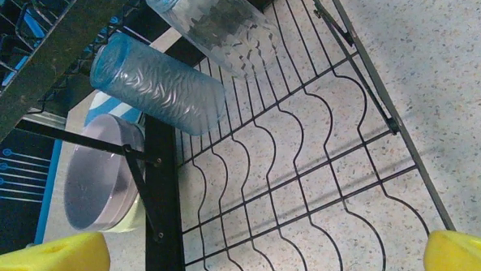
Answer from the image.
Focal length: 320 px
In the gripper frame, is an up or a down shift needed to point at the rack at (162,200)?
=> down
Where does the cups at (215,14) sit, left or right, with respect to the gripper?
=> left
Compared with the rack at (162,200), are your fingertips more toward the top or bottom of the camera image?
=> bottom
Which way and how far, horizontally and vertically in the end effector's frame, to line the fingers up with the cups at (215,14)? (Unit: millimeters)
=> 50 millimeters left / 35 millimeters up
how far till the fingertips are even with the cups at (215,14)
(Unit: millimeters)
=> 282 millimeters
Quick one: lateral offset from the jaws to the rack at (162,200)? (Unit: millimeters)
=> 121 millimeters left
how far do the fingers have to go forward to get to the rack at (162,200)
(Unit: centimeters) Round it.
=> 24 centimeters
